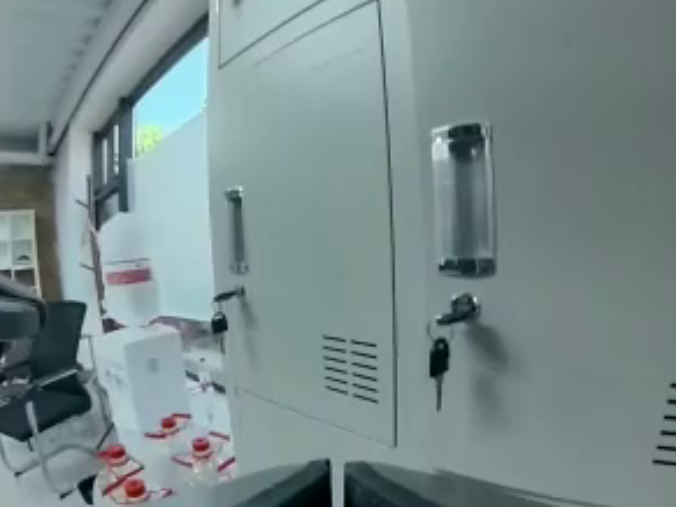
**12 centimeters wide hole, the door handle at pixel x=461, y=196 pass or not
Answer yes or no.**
Yes

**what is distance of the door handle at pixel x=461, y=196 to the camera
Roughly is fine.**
26 centimeters

